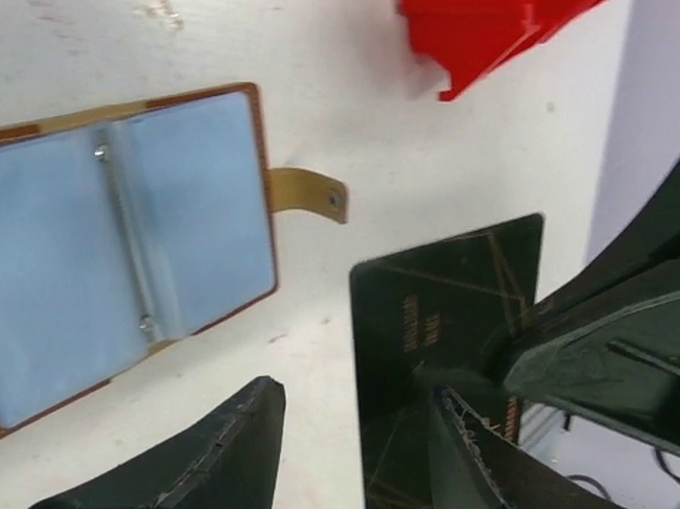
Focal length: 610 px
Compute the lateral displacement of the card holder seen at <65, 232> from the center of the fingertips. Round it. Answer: 11 cm left.
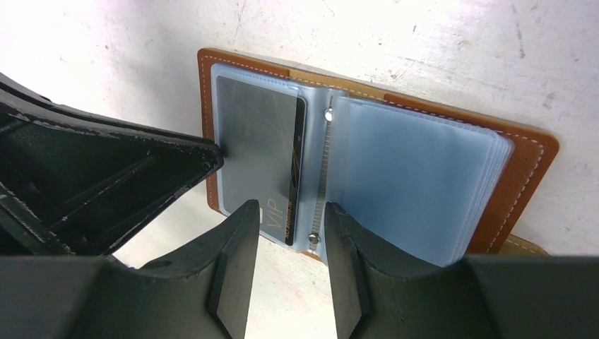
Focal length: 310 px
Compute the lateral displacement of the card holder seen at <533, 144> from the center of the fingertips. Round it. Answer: 8 cm right.
